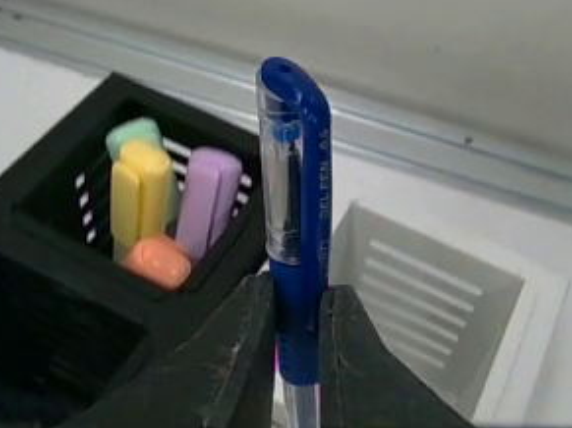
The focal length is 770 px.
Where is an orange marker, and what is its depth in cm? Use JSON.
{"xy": [160, 260], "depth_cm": 27.5}
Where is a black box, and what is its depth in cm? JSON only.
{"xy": [0, 242], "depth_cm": 27.7}
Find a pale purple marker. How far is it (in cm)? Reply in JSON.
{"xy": [209, 205], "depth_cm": 31.6}
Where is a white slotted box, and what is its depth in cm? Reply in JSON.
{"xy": [441, 297], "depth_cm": 32.3}
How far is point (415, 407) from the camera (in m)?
0.086
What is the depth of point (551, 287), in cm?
29.4
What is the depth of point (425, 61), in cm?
57.4
